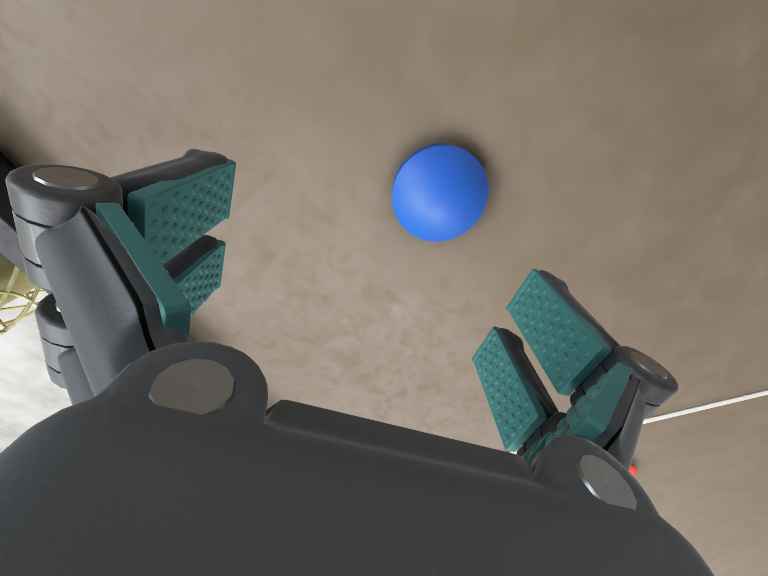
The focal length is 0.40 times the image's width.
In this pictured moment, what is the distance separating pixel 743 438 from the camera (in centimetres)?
51.2

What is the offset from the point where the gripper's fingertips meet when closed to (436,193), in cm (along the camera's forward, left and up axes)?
(15.5, -4.9, 7.7)

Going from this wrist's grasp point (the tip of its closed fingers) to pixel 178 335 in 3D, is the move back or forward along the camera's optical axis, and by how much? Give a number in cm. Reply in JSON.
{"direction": "back", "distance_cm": 8.1}

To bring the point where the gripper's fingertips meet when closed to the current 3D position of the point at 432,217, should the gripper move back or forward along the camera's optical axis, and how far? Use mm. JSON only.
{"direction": "forward", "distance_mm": 167}

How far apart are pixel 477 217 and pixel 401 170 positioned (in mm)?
85

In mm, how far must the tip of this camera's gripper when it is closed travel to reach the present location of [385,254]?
228

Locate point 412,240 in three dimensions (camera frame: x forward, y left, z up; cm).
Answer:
(34.6, -3.0, 5.0)

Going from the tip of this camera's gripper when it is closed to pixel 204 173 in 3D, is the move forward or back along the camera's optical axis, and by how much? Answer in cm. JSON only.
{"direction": "back", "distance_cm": 4.0}

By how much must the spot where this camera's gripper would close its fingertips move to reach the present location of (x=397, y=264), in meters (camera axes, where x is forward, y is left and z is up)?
(0.232, -0.019, 0.021)

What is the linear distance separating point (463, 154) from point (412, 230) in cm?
8.1

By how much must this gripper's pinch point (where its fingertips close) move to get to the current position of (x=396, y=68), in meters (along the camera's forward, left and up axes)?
(0.138, -0.014, 0.175)

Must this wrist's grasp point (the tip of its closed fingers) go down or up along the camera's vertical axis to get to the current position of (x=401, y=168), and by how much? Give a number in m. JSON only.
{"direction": "up", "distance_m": 0.103}

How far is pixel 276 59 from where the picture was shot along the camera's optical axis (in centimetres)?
26.5

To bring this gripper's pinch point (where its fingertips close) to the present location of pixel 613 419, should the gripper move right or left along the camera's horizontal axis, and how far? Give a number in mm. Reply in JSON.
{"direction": "right", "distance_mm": 47}

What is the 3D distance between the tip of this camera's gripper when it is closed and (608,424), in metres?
0.09

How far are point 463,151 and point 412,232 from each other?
0.09 metres

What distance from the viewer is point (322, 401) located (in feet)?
1.57

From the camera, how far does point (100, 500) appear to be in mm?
24

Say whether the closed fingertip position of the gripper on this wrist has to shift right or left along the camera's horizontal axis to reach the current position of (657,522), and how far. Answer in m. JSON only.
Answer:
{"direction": "right", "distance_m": 0.039}

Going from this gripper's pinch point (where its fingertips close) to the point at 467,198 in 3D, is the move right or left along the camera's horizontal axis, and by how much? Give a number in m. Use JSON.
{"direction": "right", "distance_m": 0.078}
